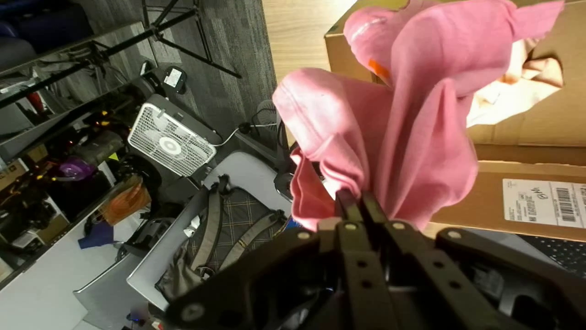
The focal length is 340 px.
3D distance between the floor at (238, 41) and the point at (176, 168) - 3.8 ft
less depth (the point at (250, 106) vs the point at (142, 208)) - the point at (250, 106)
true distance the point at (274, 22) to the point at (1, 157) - 5.2 ft
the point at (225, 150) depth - 7.4 ft
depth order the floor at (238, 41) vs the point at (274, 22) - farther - the floor at (238, 41)
